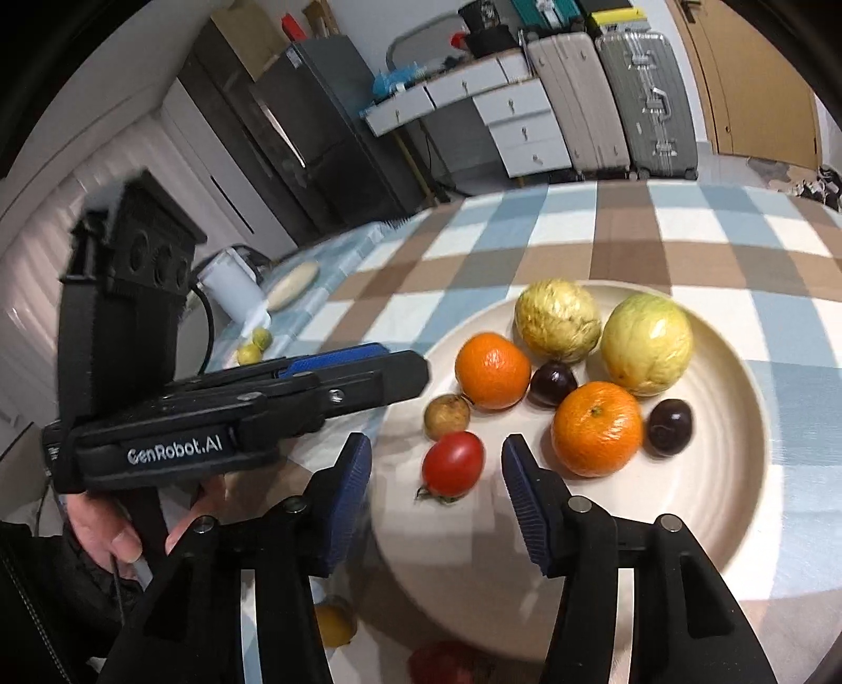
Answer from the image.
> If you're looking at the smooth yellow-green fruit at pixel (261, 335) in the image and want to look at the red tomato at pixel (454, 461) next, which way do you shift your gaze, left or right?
right
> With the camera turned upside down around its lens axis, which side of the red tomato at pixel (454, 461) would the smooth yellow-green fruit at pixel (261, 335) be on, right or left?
right
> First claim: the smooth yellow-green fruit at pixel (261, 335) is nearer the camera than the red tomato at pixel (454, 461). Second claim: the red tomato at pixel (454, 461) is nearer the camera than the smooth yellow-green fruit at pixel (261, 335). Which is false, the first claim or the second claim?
the first claim
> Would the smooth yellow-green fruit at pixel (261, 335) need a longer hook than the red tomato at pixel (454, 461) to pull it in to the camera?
yes
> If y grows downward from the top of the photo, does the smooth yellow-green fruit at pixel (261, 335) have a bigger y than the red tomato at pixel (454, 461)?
no
